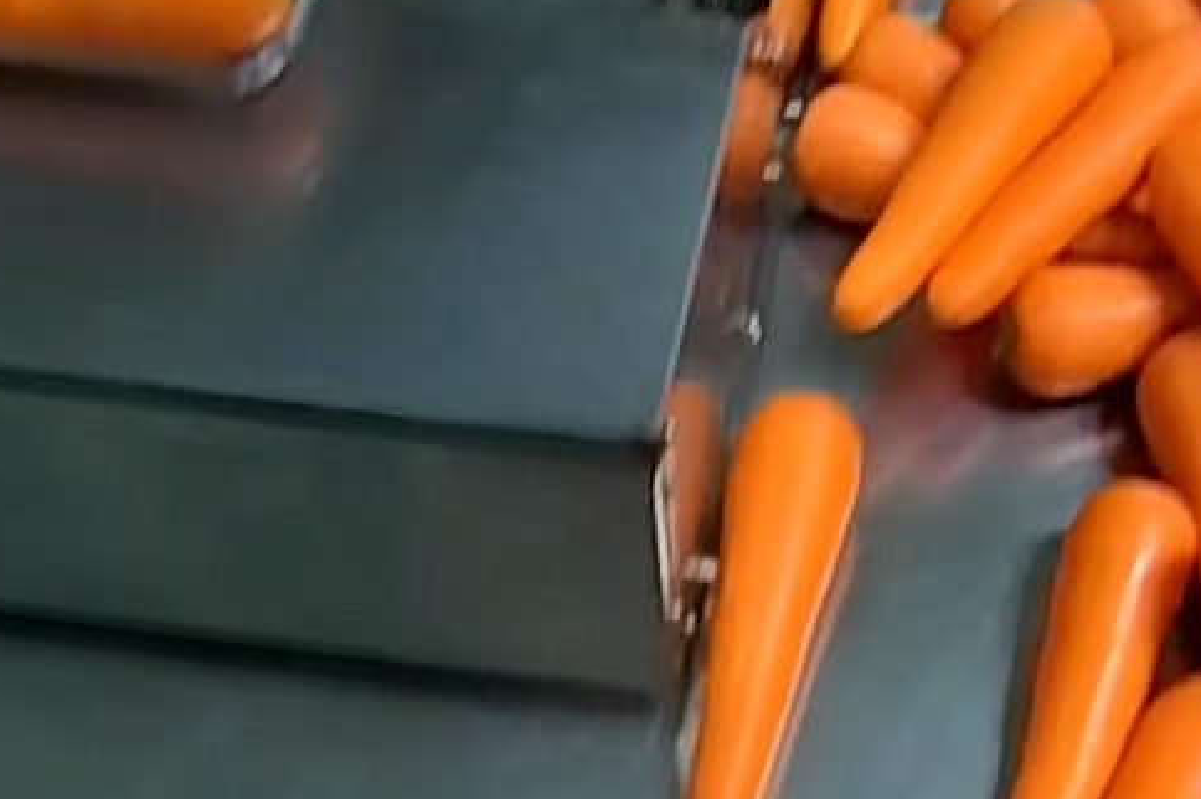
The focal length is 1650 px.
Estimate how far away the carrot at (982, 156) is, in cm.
65.0
